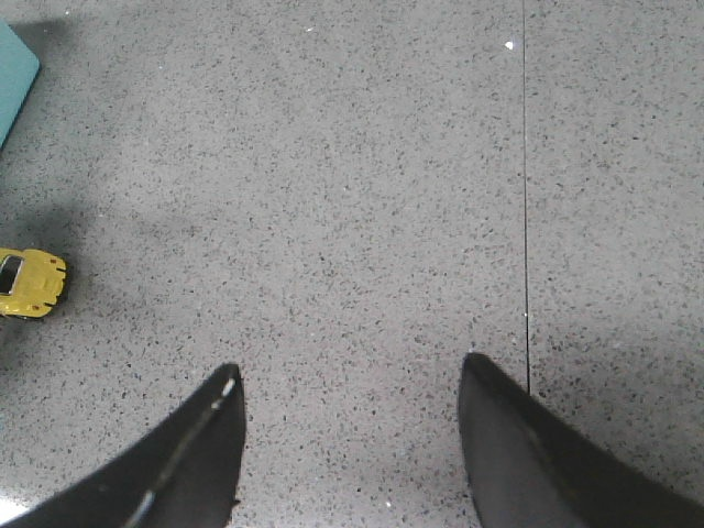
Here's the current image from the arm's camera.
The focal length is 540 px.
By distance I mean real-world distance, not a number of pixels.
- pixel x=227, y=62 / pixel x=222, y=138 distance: 73 millimeters
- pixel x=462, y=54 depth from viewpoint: 369 millimeters
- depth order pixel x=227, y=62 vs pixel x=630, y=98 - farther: pixel x=227, y=62
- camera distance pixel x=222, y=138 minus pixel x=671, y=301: 125 millimeters
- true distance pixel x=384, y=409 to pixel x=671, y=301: 154 millimeters
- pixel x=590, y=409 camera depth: 262 millimeters
